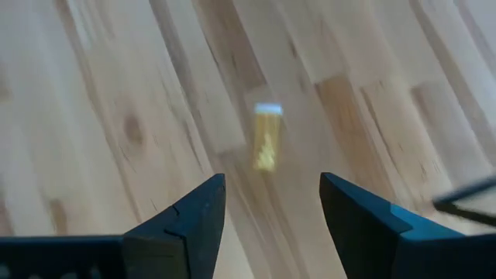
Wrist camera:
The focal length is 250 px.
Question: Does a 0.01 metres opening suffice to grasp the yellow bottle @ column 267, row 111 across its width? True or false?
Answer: False.

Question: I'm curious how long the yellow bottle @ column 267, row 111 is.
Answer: Around 0.07 metres.

